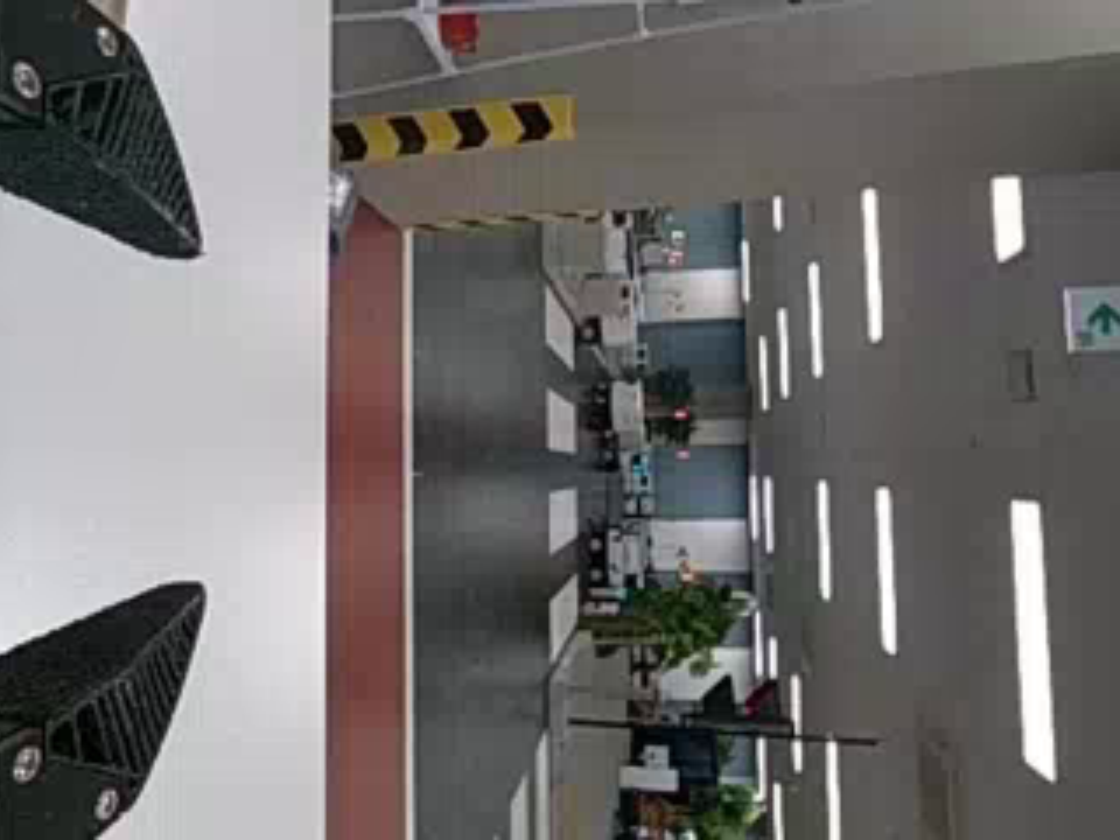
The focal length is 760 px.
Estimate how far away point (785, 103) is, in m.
2.048
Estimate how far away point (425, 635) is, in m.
3.466
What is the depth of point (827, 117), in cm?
212.6
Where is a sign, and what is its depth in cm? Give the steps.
Location: (1104, 323)
Opposite edges: (1106, 288), (1106, 351)
Size in pixels = 351 - 288 = 63 px
Actual size ≈ 21.9 cm
Depth = focal length · actual size / size in pixels = 760 · 21.9 / 63 = 264.2 cm
